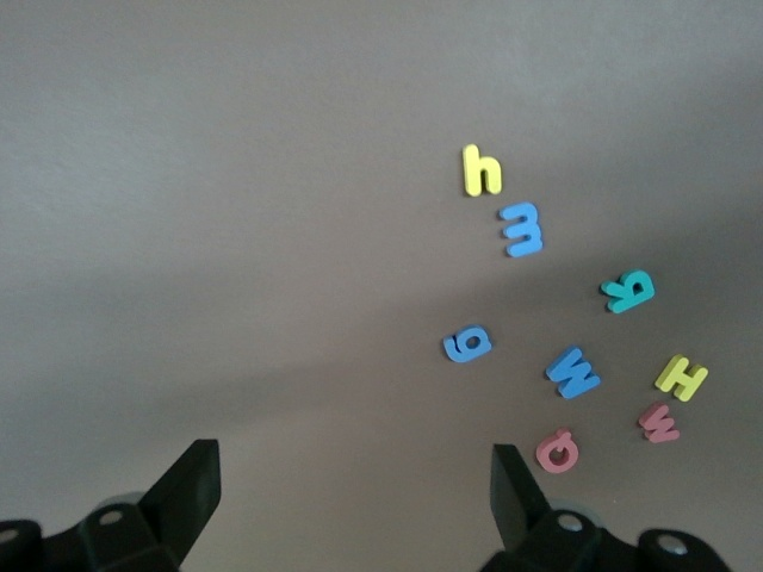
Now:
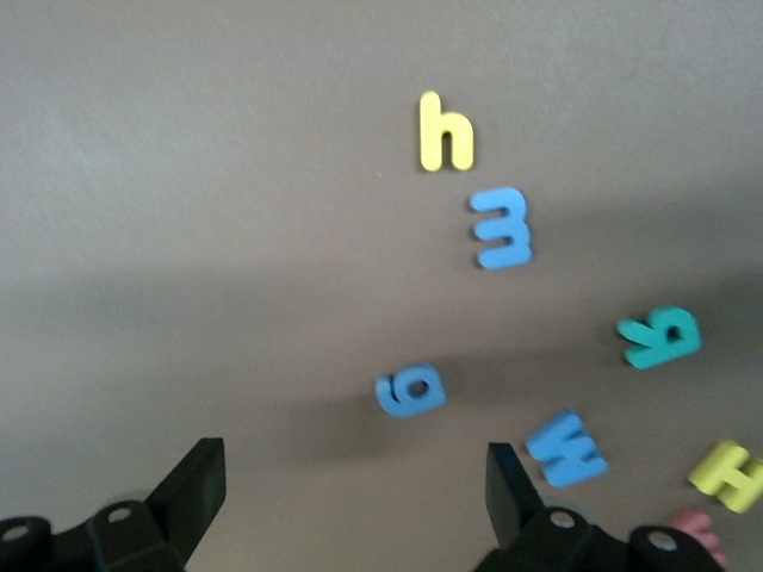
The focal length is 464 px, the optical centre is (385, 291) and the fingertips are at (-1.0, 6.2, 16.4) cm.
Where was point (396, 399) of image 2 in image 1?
[459, 351]
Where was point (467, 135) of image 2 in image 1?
[497, 171]
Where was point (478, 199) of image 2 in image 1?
[506, 212]
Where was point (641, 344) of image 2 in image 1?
[617, 297]
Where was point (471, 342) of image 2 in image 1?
[506, 307]
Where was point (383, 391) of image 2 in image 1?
[449, 347]
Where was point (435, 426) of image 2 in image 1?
[486, 365]
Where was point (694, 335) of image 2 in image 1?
[651, 287]
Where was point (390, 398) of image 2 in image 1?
[455, 351]
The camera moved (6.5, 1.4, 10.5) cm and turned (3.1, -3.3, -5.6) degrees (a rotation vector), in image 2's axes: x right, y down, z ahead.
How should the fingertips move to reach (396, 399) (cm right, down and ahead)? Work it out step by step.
Match in image 1: (459, 351)
Lens distortion: small
With the camera's turn undone = (459, 351) rotated by (-3.1, 3.3, 5.6) degrees = (480, 386)
Shift in x = 480 − 396 = 84 px
Pixels from centre = 480 − 385 = 95 px
Depth = (focal length × move right − pixels from centre × move ahead) / shift = (464 × 6.5 − 95 × 10.5) / 84 = (3016 − 997.5) / 84 = 2018.5 / 84 = 24.0 cm
Right of the camera = (x − centre x) × depth / focal length = (396 − 385) × 24.0 / 464 = 0.6 cm
Down from the camera = (y − centre y) × depth / focal length = (399 − 291) × 24.0 / 464 = 5.6 cm
Offset = (right, down, depth) − fingertips = (0.6, 5.6, 24.0) − (-1.0, 6.2, 16.4) = (1.6, -0.6, 7.6) cm
Between the fingers? no
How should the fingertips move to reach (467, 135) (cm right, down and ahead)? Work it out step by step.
Match in image 1: (497, 171)
Lens distortion: small
With the camera's turn undone = (497, 171) rotated by (-3.1, 3.3, 5.6) degrees = (534, 208)
Shift in y = 208 − 135 = 73 px
Pixels from centre = 208 − 291 = -83 px
Depth = (focal length × move down − pixels from centre × move ahead) / shift = (464 × 1.4 − (-83) × 10.5) / 73 = (649.6 − (-871.5)) / 73 = 1521.1 / 73 = 20.8 cm
Right of the camera = (x − centre x) × depth / focal length = (467 − 385) × 20.8 / 464 = 3.7 cm
Down from the camera = (y − centre y) × depth / focal length = (135 − 291) × 20.8 / 464 = -7.0 cm
Offset = (right, down, depth) − fingertips = (3.7, -7.0, 20.8) − (-1.0, 6.2, 16.4) = (4.7, -13.2, 4.4) cm
Between the fingers? no
